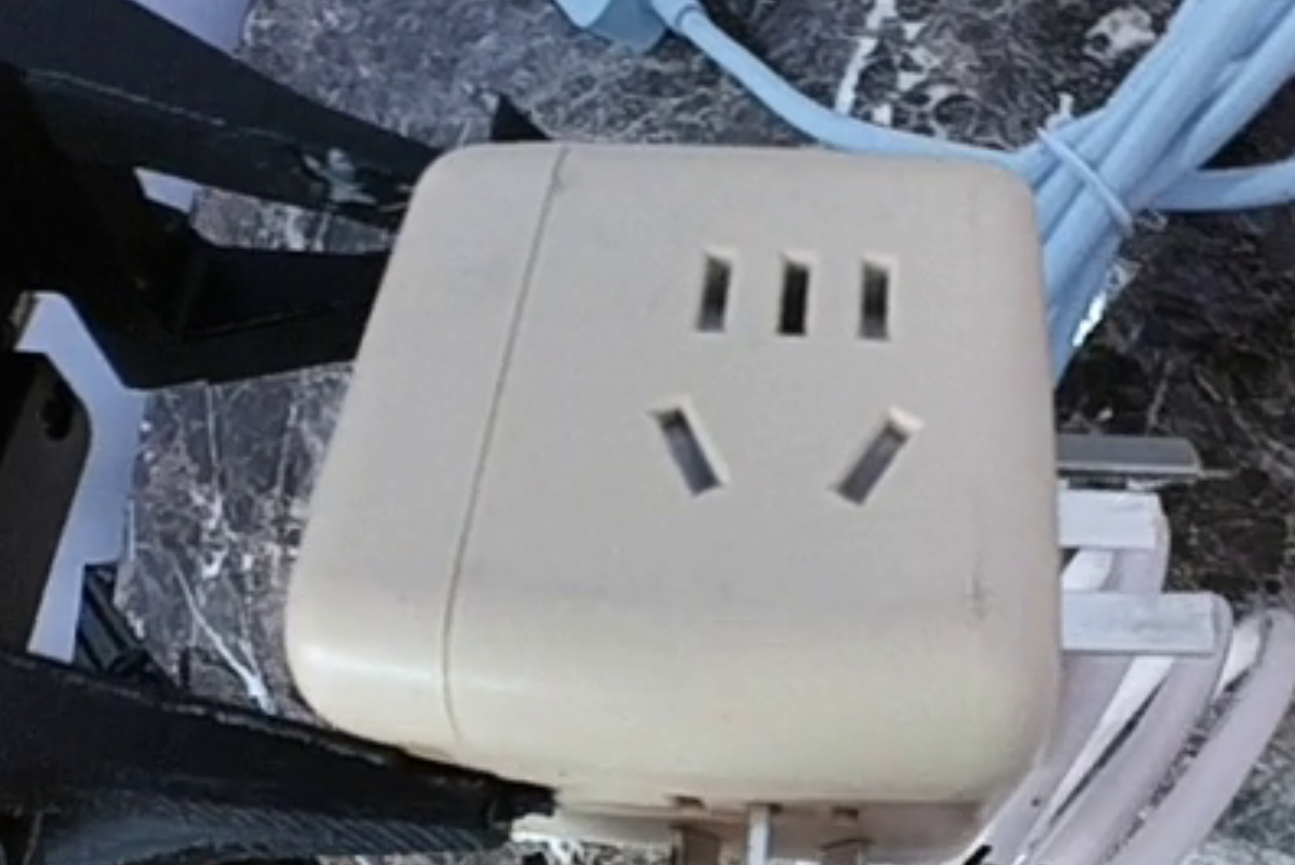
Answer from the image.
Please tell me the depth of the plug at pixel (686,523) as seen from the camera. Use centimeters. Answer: About 8 cm.
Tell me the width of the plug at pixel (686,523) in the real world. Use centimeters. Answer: About 5 cm.
